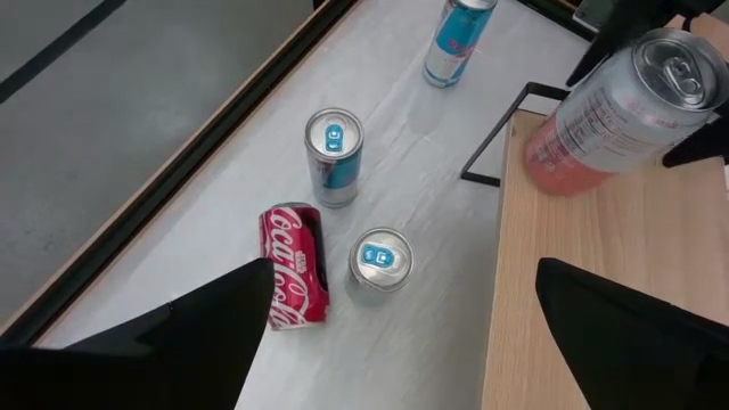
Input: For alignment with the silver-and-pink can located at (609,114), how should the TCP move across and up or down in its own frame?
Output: 0.131m to the right, 0.034m up
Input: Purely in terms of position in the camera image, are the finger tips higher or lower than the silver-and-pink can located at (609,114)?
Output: lower
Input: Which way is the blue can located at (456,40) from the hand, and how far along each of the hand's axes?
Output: 0.091m to the right, 0.093m up, 0.369m forward
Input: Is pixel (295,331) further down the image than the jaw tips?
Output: yes
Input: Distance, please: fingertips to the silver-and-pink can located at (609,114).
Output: ~0.182m
